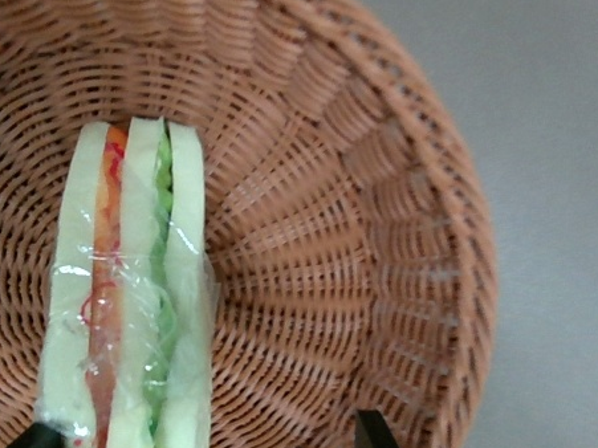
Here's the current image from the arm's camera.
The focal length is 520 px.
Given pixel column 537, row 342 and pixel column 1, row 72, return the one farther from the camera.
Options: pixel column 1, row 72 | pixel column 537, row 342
pixel column 537, row 342
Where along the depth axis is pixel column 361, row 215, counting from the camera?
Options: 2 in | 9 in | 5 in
9 in
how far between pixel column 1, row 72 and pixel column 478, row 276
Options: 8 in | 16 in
8 in
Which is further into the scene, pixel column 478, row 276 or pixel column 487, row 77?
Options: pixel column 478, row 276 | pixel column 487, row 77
pixel column 487, row 77
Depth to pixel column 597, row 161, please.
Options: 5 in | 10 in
10 in
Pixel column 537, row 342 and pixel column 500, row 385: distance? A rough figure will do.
1 in
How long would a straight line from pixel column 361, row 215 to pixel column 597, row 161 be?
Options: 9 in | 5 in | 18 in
5 in
